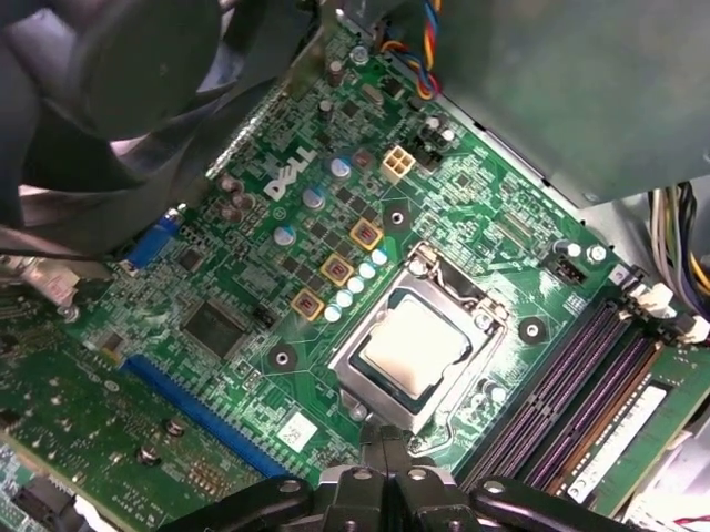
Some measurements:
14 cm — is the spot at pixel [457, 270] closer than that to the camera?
No

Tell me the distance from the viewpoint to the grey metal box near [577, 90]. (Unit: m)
Approximately 0.140 m.

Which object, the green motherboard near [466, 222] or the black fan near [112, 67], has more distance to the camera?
The green motherboard, by depth.

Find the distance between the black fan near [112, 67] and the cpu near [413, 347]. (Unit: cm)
Looks like 14.0 cm.

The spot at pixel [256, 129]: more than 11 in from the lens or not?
No

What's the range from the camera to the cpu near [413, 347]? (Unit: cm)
The depth is 18.0 cm.

